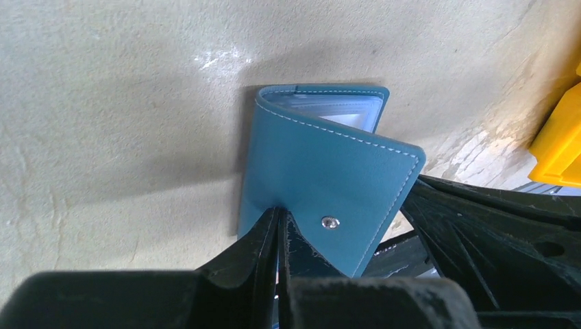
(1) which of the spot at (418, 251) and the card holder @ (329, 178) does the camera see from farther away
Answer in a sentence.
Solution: Of the spot at (418, 251) and the card holder @ (329, 178), the more distant from the viewpoint is the spot at (418, 251).
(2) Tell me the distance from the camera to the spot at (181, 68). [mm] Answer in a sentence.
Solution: From where the picture was taken, the spot at (181, 68) is about 111 millimeters away.
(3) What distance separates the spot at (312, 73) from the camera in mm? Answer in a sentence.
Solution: The camera's distance to the spot at (312, 73) comes out to 141 millimeters.
